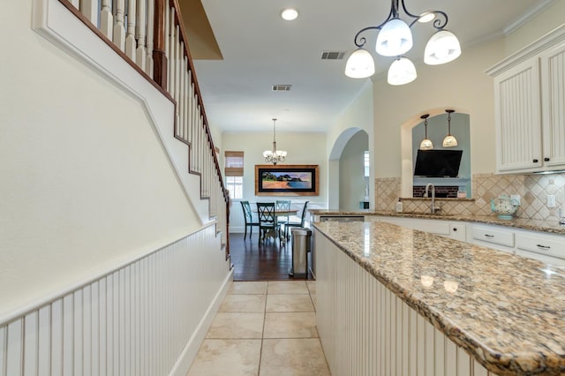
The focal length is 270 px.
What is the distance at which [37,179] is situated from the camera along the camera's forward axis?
2.52 ft

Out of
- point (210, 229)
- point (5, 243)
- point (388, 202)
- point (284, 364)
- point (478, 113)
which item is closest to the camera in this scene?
point (5, 243)

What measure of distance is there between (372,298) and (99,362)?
999mm

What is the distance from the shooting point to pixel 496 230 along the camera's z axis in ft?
8.20

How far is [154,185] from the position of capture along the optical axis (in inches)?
57.4

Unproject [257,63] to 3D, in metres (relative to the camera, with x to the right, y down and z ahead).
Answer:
(-0.34, -1.70, 3.72)

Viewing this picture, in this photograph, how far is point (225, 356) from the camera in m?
1.96

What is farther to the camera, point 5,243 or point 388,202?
point 388,202

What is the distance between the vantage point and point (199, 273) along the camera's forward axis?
7.13 ft

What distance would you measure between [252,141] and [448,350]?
7.48 meters

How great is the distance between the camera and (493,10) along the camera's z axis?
270 cm

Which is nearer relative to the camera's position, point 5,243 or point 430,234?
point 5,243

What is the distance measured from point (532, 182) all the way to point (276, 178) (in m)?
5.58

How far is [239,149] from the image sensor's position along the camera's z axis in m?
7.73

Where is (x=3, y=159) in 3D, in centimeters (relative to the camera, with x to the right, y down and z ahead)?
(-69, -7, 67)

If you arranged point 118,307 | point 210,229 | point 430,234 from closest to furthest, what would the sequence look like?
1. point 118,307
2. point 430,234
3. point 210,229

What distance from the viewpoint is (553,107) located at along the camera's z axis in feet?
7.50

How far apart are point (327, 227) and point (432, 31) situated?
2622 millimetres

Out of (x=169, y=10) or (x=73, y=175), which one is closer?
(x=73, y=175)

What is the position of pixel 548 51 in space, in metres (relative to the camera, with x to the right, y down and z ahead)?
(2.22, -1.14, 2.28)

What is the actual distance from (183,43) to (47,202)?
5.41 ft

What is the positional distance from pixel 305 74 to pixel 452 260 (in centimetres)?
366

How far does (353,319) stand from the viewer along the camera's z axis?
1.24m
